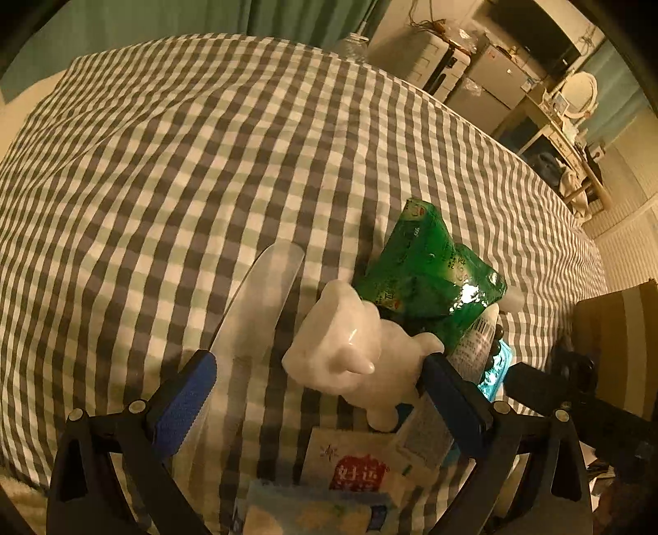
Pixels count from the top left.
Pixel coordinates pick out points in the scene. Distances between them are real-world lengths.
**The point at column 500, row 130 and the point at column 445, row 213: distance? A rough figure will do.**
203 centimeters

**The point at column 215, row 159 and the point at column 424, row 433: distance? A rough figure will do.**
19 centimeters

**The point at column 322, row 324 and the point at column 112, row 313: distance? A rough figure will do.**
11 centimeters

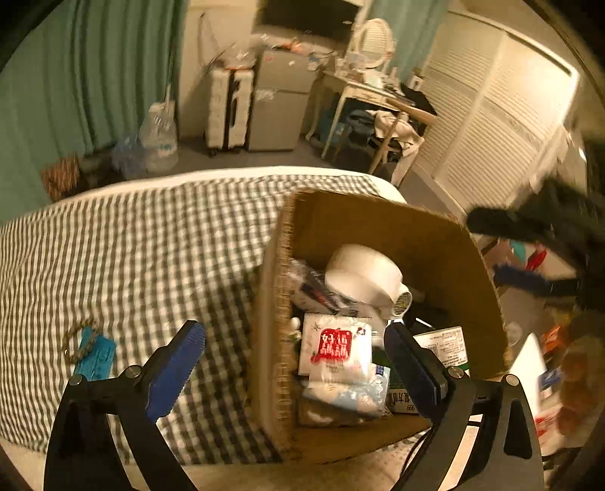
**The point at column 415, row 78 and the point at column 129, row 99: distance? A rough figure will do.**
254 centimeters

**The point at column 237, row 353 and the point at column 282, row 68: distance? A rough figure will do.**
156 centimeters

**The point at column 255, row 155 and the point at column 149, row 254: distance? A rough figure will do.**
147 centimeters

